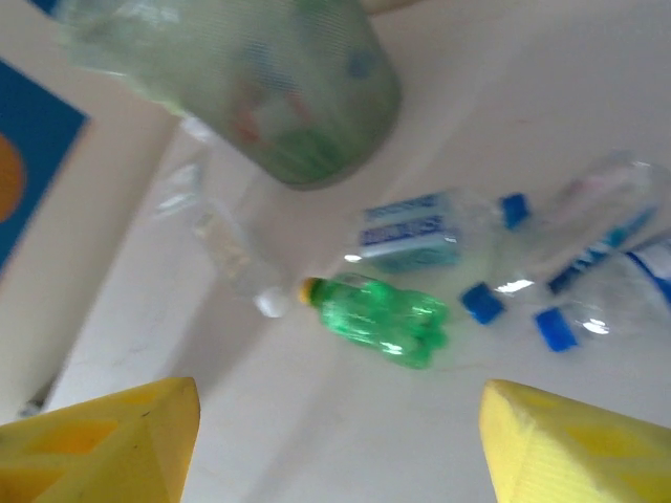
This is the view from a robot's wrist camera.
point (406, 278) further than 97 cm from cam no
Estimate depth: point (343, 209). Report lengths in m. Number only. 0.486
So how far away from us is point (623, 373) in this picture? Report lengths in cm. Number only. 28.1
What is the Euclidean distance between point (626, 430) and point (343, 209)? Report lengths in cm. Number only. 42.6
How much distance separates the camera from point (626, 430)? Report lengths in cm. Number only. 7.0
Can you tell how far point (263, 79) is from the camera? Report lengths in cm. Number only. 37.3
